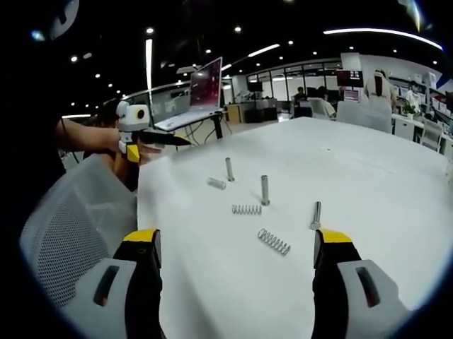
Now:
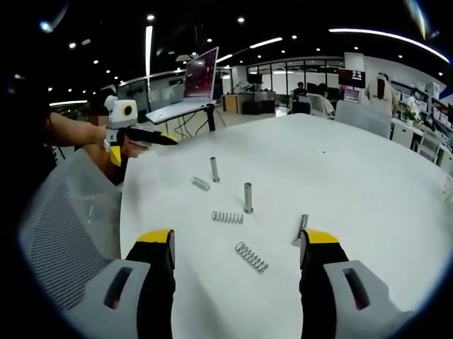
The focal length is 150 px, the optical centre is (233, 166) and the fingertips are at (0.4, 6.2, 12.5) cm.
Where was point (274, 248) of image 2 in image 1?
[294, 233]
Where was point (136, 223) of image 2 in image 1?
[154, 223]
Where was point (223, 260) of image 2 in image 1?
[246, 247]
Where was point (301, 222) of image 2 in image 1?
[315, 209]
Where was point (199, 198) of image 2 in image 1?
[216, 196]
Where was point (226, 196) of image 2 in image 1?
[242, 192]
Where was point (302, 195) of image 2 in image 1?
[313, 186]
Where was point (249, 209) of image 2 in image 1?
[266, 201]
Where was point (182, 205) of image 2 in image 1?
[200, 204]
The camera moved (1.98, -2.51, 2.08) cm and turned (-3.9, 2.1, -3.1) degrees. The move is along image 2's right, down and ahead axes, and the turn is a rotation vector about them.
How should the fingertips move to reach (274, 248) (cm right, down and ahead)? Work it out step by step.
In image 1: (294, 233)
Lens distortion: too large to triangulate
Depth ≈ 18.3 cm
Right of the camera ≈ 5.9 cm
Down from the camera ≈ 11.7 cm
Offset = (right, down, depth) − fingertips = (5.9, 11.7, 18.3) − (0.4, 6.2, 12.5) = (5.5, 5.5, 5.8) cm
Would closing now pinch that exact spot? no
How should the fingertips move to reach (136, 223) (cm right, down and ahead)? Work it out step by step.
In image 1: (154, 223)
Lens distortion: too large to triangulate
Depth ≈ 23.3 cm
Right of the camera ≈ -18.9 cm
Down from the camera ≈ 11.2 cm
Offset = (right, down, depth) − fingertips = (-18.9, 11.2, 23.3) − (0.4, 6.2, 12.5) = (-19.3, 5.0, 10.8) cm
Would closing now pinch that exact spot? no
